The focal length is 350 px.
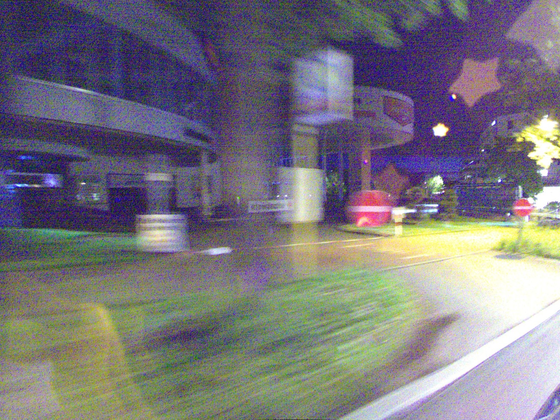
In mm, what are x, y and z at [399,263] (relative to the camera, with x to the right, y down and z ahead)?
(2736, 1174, 7852)

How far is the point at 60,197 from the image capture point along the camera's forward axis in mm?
36275

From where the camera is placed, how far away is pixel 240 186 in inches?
135

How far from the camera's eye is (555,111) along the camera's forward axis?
16.1 metres

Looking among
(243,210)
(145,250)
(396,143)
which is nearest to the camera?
(243,210)

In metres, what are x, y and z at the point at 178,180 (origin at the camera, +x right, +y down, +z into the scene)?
(-11.65, -3.23, 40.61)

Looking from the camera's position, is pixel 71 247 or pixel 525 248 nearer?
pixel 71 247

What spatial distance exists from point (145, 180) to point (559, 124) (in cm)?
1851

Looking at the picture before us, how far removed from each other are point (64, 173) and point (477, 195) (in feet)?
127

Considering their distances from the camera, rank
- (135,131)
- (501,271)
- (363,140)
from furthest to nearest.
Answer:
(363,140), (135,131), (501,271)

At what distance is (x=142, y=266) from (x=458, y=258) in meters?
7.54

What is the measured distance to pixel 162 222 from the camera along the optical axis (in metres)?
8.20

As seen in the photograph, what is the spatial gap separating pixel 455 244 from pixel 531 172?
64545mm

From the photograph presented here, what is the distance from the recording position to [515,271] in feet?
24.9

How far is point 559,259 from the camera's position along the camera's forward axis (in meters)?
9.11

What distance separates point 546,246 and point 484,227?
936 cm

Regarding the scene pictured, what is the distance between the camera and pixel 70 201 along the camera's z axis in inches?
1314

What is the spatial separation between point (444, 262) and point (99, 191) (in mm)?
34337

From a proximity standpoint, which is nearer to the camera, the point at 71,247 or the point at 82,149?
the point at 71,247

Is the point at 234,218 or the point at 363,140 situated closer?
the point at 234,218

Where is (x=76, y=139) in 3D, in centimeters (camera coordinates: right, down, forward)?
(-1411, -470, 2482)

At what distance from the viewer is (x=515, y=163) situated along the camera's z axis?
208ft

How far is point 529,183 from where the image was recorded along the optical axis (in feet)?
205
